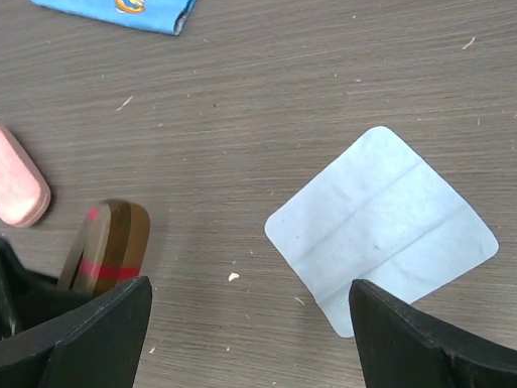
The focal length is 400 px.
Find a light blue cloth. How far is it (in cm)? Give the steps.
Pixel: (379, 220)
Edge pixels: (304, 284), (446, 182)
Apparent size = √((446 − 304)² + (284 − 182)²) = 175 px
Real size ≈ 13.6 cm
Distance from the camera = focal length × real size ÷ apparent size = 400 × 13.6 ÷ 175 = 31.1 cm
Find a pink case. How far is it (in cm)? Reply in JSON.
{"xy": [14, 187], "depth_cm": 43.6}
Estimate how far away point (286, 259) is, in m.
0.34
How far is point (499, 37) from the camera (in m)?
0.31
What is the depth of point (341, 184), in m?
0.33
